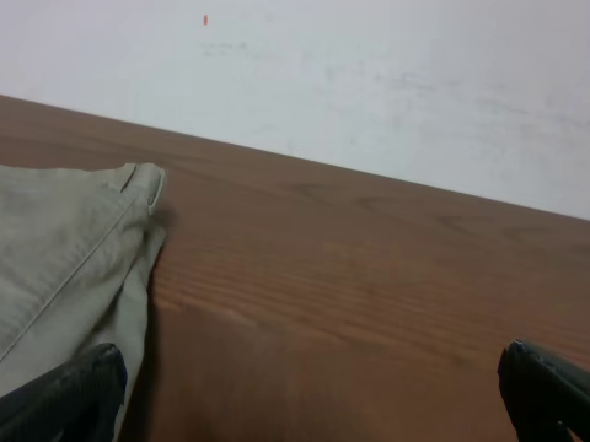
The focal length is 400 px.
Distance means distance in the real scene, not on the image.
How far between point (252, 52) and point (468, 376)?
0.460 metres

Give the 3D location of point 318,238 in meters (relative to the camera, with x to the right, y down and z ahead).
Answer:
(0.026, 0.019, 0.433)

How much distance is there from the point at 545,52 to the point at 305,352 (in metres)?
0.481

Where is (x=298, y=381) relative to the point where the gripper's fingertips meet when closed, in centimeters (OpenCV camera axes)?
(-0.1, 7.8, 18.4)

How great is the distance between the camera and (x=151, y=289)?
33.0 centimetres

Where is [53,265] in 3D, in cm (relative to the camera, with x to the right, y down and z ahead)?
(-13.5, 2.5, 22.8)

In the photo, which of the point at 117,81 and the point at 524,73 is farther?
the point at 117,81

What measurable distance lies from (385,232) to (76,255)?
12.82 inches

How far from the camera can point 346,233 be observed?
449 mm

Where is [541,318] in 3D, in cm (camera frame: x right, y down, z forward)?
(24.5, 9.7, 38.2)

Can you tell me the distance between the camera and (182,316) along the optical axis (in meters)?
0.311

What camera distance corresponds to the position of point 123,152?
0.521 metres

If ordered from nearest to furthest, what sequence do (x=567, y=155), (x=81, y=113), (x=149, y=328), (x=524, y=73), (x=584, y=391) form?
(x=584, y=391) → (x=149, y=328) → (x=524, y=73) → (x=567, y=155) → (x=81, y=113)

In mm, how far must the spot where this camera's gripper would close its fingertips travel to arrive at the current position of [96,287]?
194

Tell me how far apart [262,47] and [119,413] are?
1.688ft

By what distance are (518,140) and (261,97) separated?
36.8 cm

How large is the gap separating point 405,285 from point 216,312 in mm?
185

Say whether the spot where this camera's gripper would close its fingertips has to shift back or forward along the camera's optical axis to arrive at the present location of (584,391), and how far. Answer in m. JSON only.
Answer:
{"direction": "back", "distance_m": 0.029}

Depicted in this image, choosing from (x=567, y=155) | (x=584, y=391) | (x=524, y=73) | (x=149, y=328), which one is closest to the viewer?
(x=584, y=391)

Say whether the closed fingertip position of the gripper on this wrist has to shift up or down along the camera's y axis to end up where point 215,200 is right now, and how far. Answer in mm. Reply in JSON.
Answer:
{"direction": "up", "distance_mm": 57}

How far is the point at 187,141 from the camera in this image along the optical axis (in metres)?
0.585

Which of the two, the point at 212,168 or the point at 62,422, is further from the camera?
the point at 212,168

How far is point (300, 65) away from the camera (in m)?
0.536

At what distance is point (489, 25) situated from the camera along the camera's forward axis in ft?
1.583

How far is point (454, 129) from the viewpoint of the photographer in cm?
55.1

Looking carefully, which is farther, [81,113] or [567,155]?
[81,113]

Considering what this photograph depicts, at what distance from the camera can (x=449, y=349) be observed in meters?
0.328
